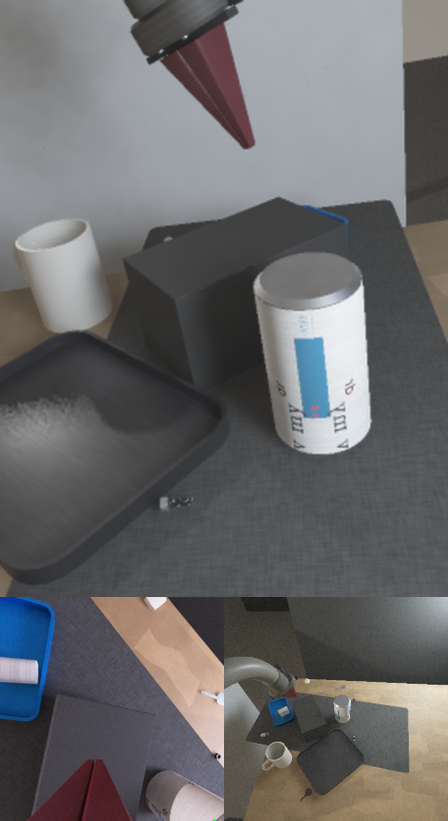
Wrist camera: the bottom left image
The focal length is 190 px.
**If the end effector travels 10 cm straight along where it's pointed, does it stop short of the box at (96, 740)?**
no

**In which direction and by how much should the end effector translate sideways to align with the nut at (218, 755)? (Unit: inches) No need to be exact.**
Roughly 7 in right for the nut at (218, 755).

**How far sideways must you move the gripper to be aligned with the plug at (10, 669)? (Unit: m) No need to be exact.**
Should be 0.09 m left.

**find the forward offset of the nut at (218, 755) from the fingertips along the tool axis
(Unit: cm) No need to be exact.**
20 cm.

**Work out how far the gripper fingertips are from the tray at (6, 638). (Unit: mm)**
Looks like 199 mm.

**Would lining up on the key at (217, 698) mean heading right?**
yes

